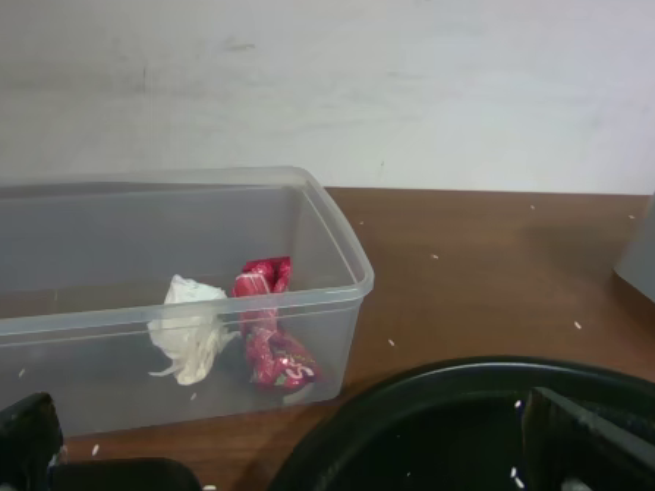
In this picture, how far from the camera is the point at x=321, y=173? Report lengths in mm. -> 618 mm
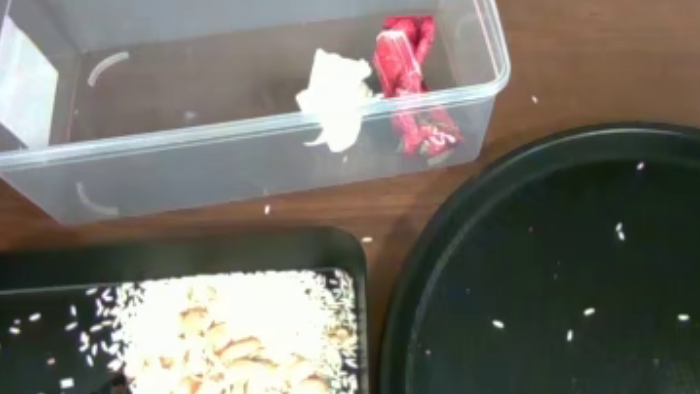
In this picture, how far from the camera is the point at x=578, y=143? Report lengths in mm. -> 434 mm
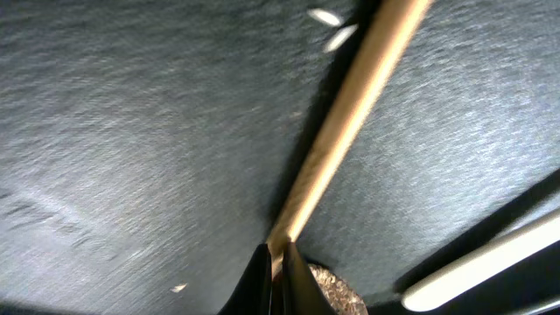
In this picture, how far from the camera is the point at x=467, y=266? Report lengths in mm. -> 126 mm
